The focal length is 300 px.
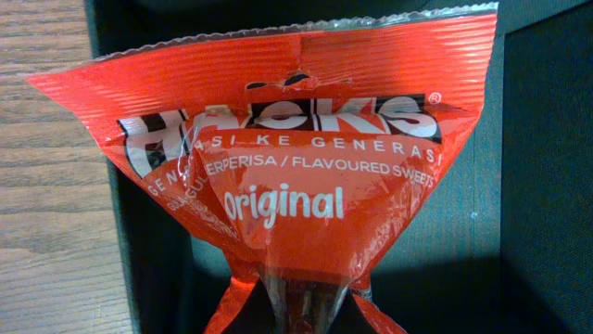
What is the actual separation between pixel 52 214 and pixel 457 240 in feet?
0.772

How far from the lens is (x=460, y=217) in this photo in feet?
0.620

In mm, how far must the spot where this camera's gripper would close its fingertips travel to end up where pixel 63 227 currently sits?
141

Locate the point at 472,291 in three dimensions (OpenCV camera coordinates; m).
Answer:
(0.113, 0.081, 0.194)

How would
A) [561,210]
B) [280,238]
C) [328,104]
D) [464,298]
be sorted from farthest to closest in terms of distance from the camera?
[464,298], [561,210], [328,104], [280,238]

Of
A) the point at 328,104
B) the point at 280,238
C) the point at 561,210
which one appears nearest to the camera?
the point at 280,238

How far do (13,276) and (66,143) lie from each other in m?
0.077

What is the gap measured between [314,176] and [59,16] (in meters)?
0.159

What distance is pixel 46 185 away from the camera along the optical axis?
0.513 ft

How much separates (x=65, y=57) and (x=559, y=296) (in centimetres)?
28.0

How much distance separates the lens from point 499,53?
0.177m

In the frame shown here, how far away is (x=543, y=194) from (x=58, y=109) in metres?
0.257

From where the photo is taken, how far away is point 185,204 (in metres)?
0.091

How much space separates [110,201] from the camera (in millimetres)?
162

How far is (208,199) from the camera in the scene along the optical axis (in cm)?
9.0

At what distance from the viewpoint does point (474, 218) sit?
19.0cm

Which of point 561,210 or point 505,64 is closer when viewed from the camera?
point 561,210

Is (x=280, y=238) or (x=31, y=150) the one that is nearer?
(x=280, y=238)

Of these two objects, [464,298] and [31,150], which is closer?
[31,150]

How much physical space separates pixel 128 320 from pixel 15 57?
150mm

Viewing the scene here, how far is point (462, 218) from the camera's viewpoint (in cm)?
18.9

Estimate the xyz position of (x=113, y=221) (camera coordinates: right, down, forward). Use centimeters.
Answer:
(-10.1, 2.9, 16.3)

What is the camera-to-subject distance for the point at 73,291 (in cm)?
16.5

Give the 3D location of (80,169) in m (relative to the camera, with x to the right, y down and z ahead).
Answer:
(-0.116, 0.001, 0.158)

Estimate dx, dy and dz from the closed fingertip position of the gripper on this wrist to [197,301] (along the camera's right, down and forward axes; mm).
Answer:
(-56, 42, 73)

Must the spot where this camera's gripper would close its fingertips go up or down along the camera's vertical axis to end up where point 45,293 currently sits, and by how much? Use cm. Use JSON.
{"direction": "down", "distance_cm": 3.5}

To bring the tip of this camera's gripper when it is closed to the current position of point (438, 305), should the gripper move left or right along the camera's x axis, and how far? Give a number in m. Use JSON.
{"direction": "right", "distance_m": 0.091}
